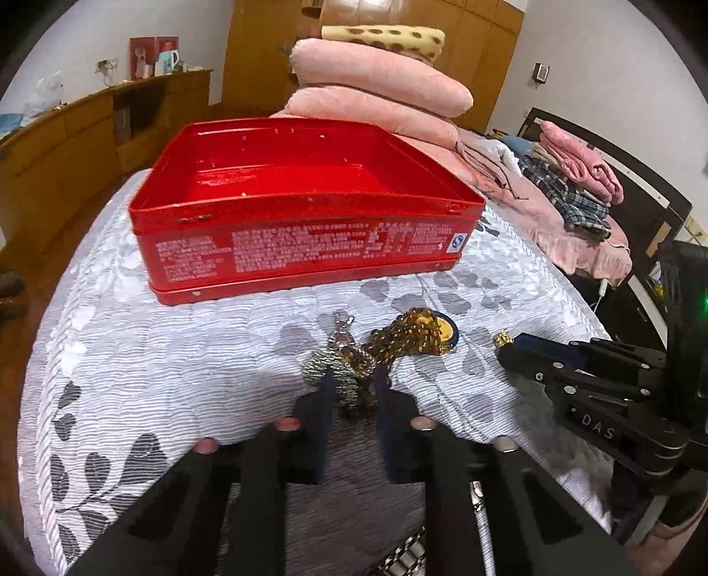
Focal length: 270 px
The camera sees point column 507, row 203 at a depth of 0.77 m.
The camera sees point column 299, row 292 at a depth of 0.18 m.
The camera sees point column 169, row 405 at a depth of 0.11 m.
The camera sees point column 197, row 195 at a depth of 0.24 m.
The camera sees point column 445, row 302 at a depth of 0.20 m.
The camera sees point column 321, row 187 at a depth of 0.29 m.
